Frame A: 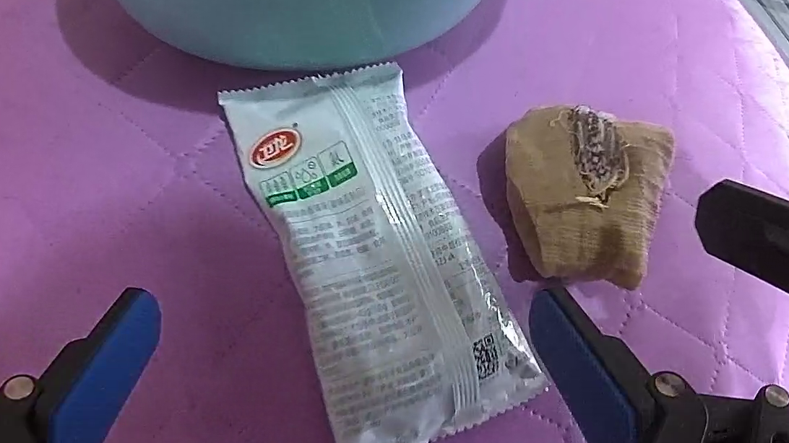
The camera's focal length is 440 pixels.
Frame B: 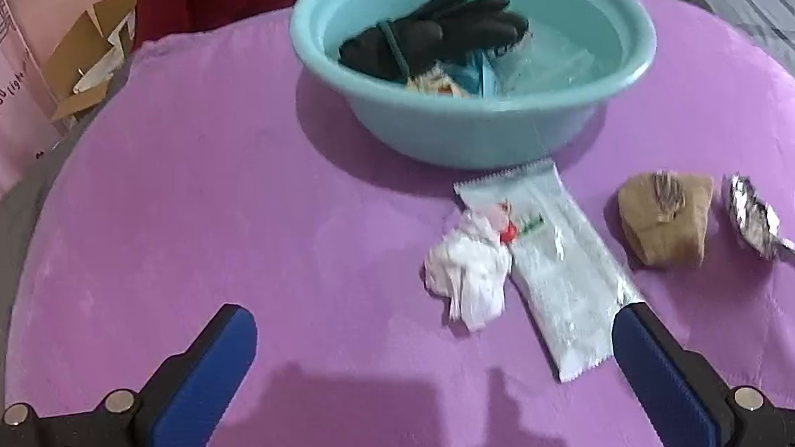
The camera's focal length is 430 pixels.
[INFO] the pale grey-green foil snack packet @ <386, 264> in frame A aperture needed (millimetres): 53
